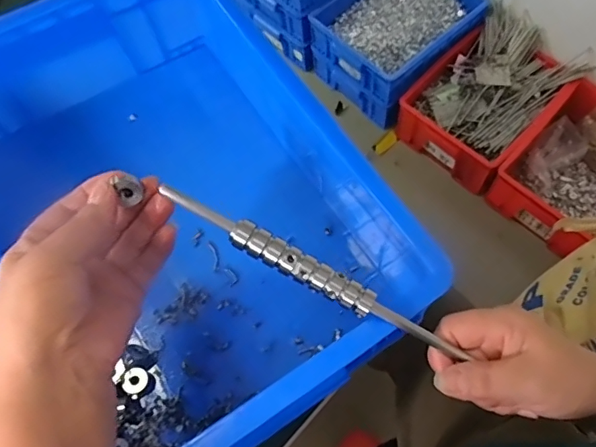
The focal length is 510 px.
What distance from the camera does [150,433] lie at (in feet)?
1.33

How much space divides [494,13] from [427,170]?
0.52 meters

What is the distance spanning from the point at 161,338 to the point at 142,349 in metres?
0.02

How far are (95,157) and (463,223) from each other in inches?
40.78

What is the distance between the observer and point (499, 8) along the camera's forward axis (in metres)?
1.44

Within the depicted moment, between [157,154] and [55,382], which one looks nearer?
[55,382]

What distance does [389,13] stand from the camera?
143.3 cm

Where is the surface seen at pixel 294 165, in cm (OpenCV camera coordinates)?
(-0.1, -5.5, 49.1)

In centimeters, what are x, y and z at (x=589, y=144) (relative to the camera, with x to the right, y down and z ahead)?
(78.7, -21.2, 129.6)

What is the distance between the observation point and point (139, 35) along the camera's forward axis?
0.53 m

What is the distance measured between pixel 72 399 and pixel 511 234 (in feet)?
4.00

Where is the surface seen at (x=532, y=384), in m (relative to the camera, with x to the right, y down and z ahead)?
(0.144, 0.099, 0.293)

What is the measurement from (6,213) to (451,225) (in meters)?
1.09

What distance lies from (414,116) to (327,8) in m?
0.42

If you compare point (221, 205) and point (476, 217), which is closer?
point (221, 205)

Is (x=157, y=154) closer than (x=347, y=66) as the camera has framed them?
Yes

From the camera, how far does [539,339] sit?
11.97 inches

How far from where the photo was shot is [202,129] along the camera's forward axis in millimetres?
526

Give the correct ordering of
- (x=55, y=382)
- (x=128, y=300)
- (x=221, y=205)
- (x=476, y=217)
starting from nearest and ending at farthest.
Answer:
1. (x=55, y=382)
2. (x=128, y=300)
3. (x=221, y=205)
4. (x=476, y=217)

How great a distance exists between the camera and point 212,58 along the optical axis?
55.5cm

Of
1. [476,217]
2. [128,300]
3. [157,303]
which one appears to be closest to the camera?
[128,300]

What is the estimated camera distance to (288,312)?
43.9cm

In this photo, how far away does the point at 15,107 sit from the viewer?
0.52 metres
